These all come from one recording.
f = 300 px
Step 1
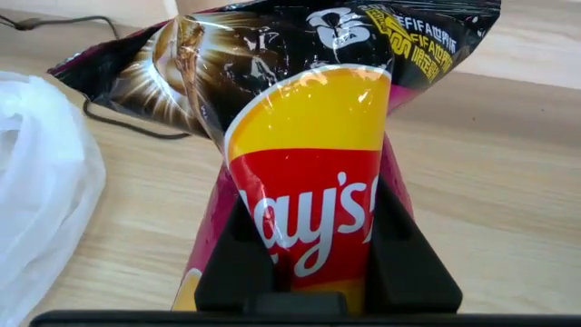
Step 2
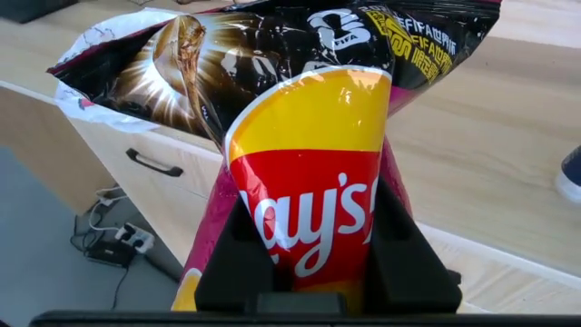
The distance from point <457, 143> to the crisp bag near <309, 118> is 44.4 cm.
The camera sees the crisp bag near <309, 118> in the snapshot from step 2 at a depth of 7.0 cm.
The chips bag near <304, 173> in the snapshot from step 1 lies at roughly 7.1 cm from the camera.
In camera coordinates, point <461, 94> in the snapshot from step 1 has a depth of 48.1 cm.
